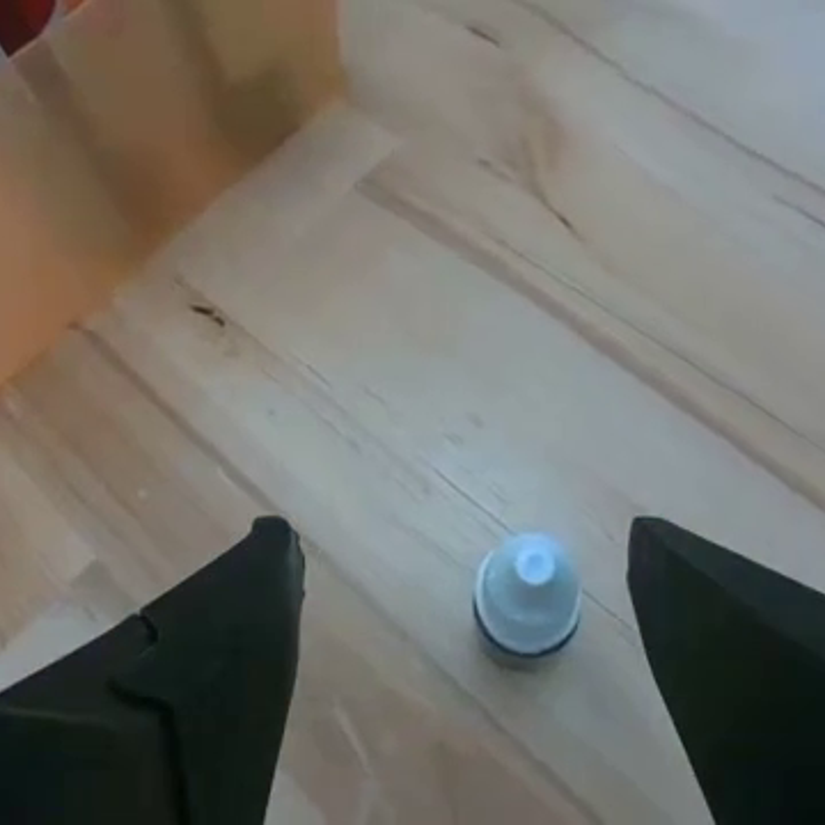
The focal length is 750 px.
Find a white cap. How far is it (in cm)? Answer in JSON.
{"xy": [528, 592], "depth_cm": 10.6}
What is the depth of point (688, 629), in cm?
8.8
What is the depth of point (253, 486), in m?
0.169
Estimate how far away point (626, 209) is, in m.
0.188
